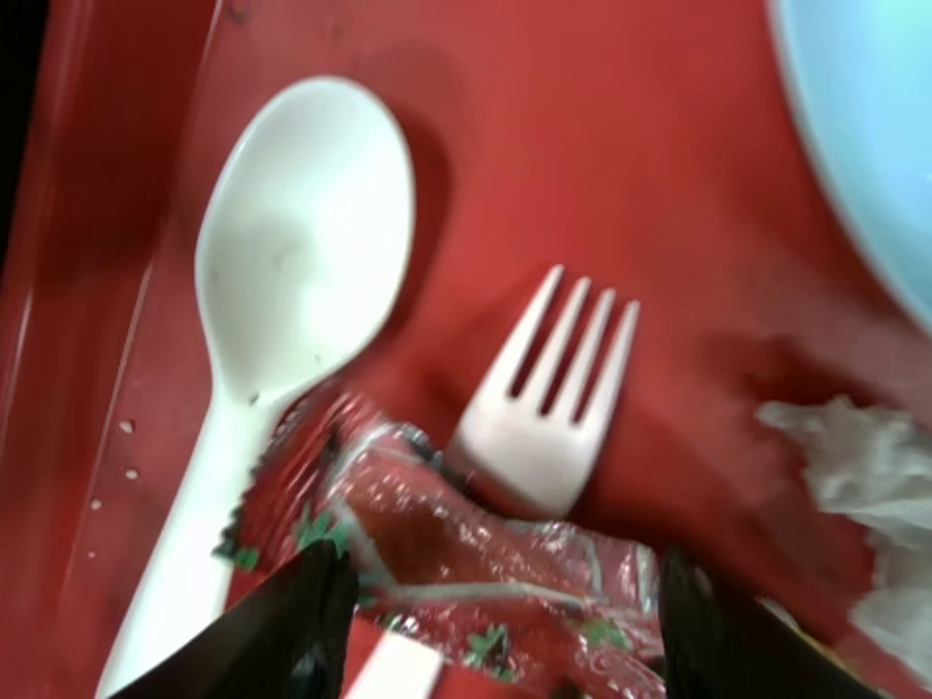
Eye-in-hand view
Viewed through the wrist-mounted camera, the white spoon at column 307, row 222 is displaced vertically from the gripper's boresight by 5 centimeters up.
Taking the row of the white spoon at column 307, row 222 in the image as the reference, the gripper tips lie below it.
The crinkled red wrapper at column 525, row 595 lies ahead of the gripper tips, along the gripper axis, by 1 centimeter.
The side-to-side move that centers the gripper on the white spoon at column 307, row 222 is 3 centimeters to the left.
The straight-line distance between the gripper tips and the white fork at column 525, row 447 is 3 centimeters.
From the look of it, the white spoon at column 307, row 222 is 10 centimeters from the camera.
